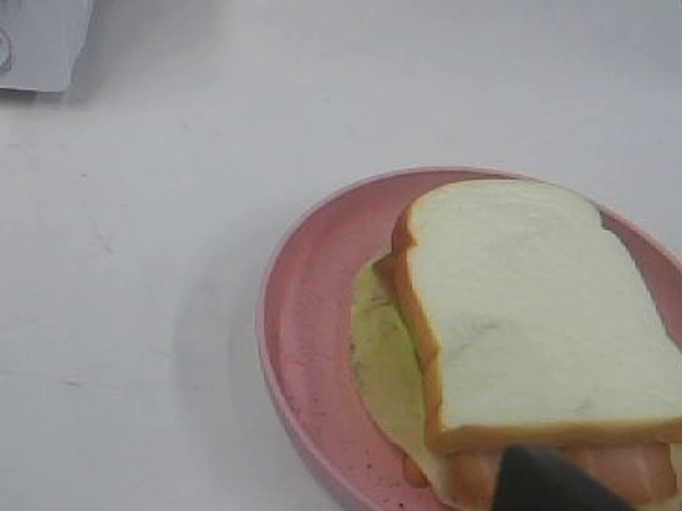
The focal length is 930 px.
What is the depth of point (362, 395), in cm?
40.2
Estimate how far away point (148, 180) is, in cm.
49.8
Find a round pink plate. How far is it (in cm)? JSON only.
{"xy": [343, 233], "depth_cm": 45.9}
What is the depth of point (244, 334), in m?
0.439
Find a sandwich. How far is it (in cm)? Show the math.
Pixel: (506, 322)
Edges: (389, 438), (650, 298)
Size in the image = sqrt((650 - 389)**2 + (438 - 298)**2) = 296 px
Actual size ~ 12.7 cm
Distance = focal length * actual size / size in the image = 930 * 12.7 / 296 = 39.9 cm
